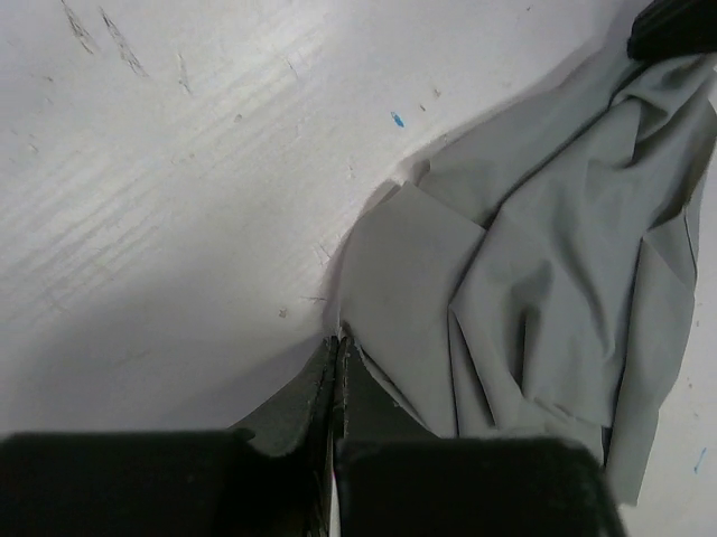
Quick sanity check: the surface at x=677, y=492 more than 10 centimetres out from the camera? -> yes
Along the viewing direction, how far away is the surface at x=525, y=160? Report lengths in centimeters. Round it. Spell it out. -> seventeen centimetres
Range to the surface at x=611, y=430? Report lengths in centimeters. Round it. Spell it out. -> twenty-two centimetres
